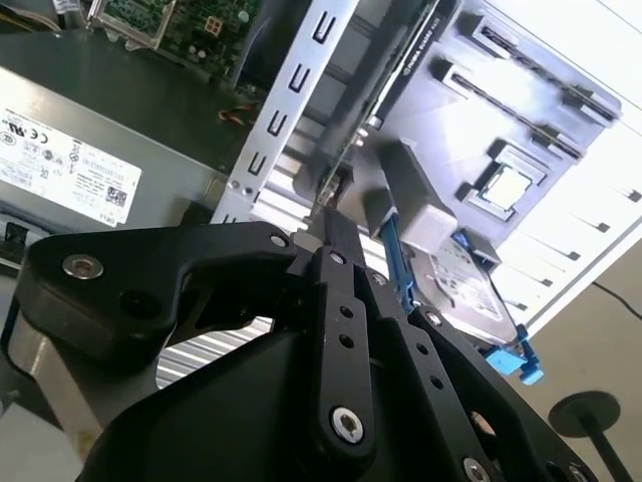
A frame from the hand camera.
- Tell me how much more distant point (543,355) is than point (93,393). Report lengths in centimetres. A rough figure will do. Just the number.
= 156
- Work out how far point (227,167) is from the camera's viewpoint. Report lengths in centimetres. A rough figure will do. Just the number.
= 22
- What's the depth to point (53,222)? Report lengths in centimetres. A rough figure will do. Just the number.
= 23
- Which is at less depth: point (608,185) or point (288,46)?
= point (288,46)
